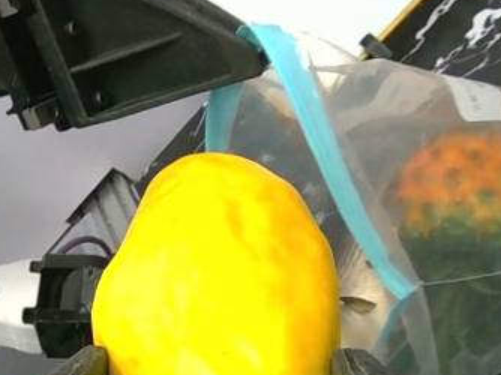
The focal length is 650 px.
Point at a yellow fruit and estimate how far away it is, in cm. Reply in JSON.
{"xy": [216, 296], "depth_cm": 13.9}
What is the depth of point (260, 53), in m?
0.257
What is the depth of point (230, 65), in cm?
26.1
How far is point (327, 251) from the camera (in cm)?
17.2
